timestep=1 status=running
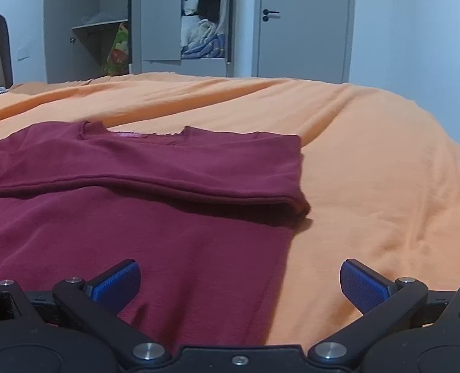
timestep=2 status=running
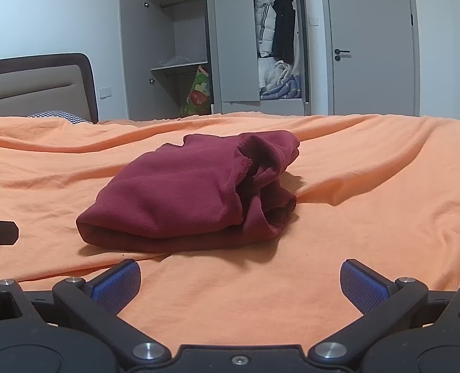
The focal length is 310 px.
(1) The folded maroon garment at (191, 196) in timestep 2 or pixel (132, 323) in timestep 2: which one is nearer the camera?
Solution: pixel (132, 323) in timestep 2
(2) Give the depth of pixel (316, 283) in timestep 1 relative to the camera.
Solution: 20.4 centimeters
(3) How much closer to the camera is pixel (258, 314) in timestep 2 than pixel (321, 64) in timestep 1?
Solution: 249.0 centimeters
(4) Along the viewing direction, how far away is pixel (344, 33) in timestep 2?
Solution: 256.5 centimeters
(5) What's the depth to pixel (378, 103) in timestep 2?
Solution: 269.5 centimeters
